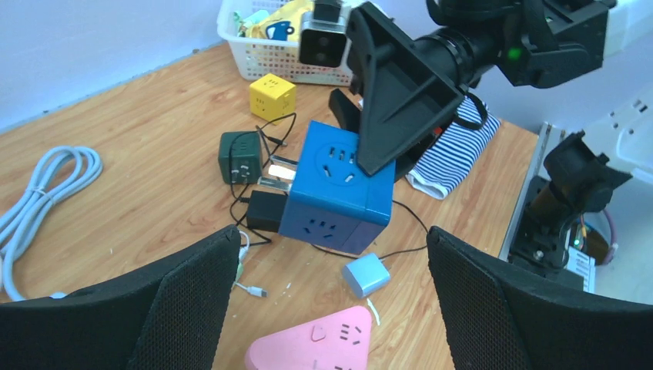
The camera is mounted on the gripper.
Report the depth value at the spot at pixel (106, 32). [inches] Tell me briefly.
The estimated depth of the spot at pixel (106, 32) from the camera is 22.7 inches.
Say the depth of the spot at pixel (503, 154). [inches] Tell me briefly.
Looking through the camera, the spot at pixel (503, 154) is about 25.2 inches away.
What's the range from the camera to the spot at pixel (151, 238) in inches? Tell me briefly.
From where the picture was taken, the spot at pixel (151, 238) is about 16.4 inches away.
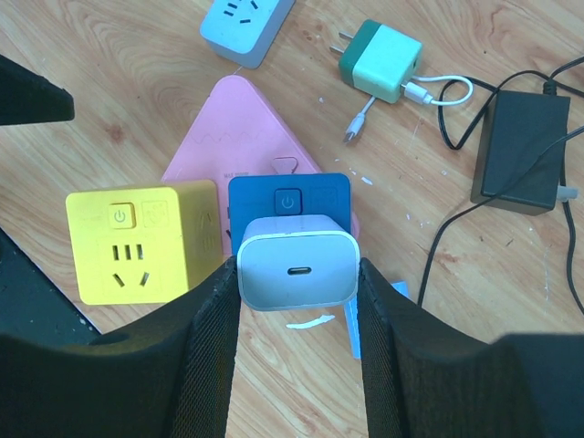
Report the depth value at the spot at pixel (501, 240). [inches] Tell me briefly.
The estimated depth of the spot at pixel (501, 240) from the camera is 10.2 inches.
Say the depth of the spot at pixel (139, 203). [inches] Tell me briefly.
Looking through the camera, the spot at pixel (139, 203) is about 7.7 inches away.
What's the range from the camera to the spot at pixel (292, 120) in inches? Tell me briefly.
From where the picture was taken, the spot at pixel (292, 120) is about 11.5 inches away.
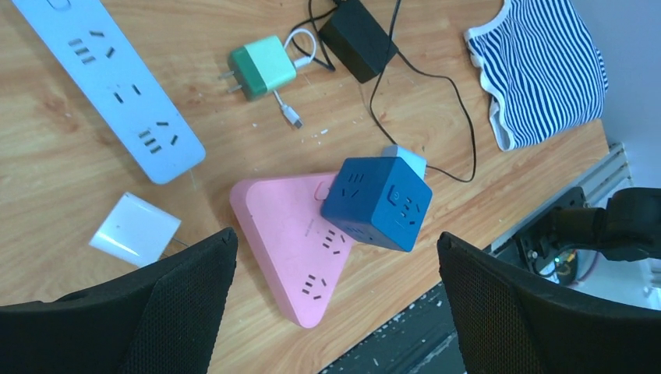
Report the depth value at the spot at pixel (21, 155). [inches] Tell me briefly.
The estimated depth of the spot at pixel (21, 155) from the camera is 8.7 inches.
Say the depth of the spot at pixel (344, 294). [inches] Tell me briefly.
Looking through the camera, the spot at pixel (344, 294) is about 13.2 inches away.
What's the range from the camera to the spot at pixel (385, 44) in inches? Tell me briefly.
From where the picture was taken, the spot at pixel (385, 44) is about 13.5 inches away.
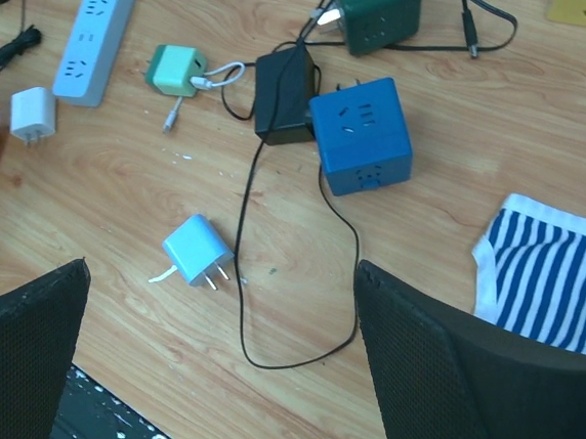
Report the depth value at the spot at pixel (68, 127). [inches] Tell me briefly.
The estimated depth of the spot at pixel (68, 127) from the camera is 17.0 inches.
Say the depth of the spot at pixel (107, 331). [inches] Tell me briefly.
Looking through the camera, the spot at pixel (107, 331) is about 14.6 inches away.
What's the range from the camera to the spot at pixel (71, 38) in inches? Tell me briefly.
From where the picture was taken, the spot at pixel (71, 38) is about 16.6 inches away.
